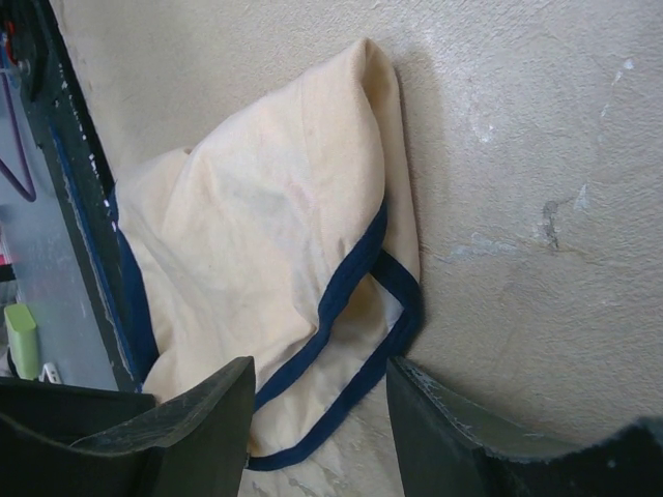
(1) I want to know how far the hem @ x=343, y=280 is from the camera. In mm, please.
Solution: 135 millimetres
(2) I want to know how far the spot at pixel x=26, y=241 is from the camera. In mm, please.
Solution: 586 millimetres
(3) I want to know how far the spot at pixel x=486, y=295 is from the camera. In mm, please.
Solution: 123 millimetres
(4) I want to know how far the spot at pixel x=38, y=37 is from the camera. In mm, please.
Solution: 372 millimetres
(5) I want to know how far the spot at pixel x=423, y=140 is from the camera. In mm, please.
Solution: 129 millimetres
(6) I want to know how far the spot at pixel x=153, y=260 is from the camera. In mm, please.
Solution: 249 millimetres
